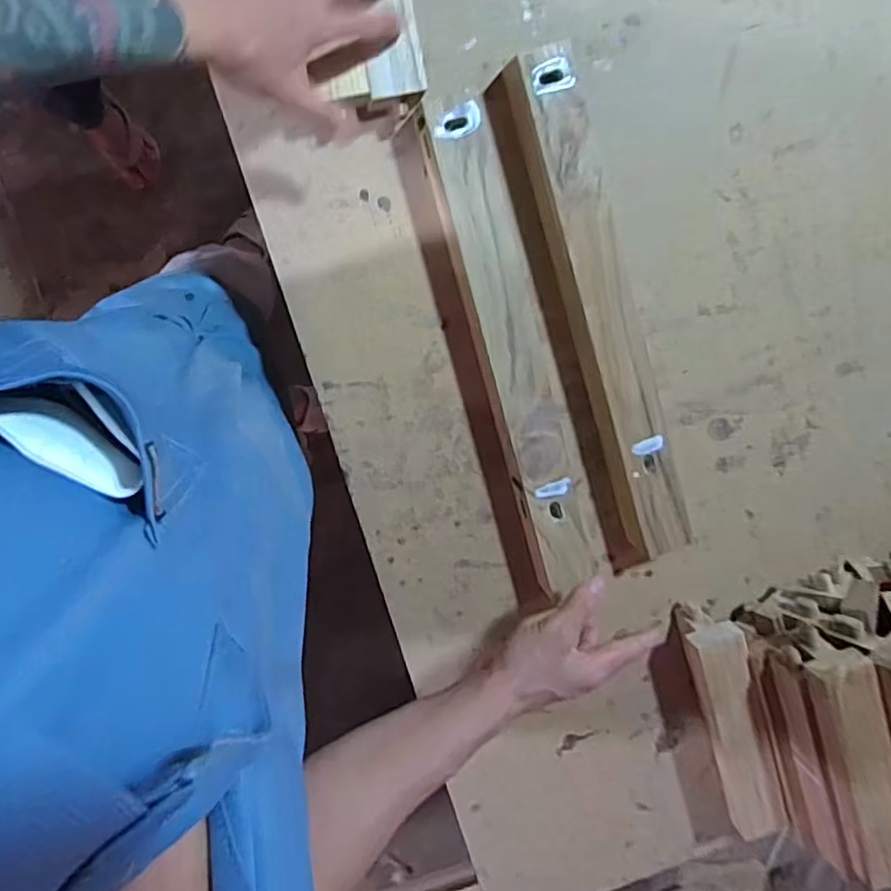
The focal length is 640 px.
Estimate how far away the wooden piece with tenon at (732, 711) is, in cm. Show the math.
Edge pixels: (699, 609), (756, 840)
True size ≈ 23.4 cm
Size in pixels = √((756 - 699)² + (840 - 609)²) = 238 px
Depth = focal length × true size / size in pixels = 640 × 23.4 / 238 = 62.9 cm
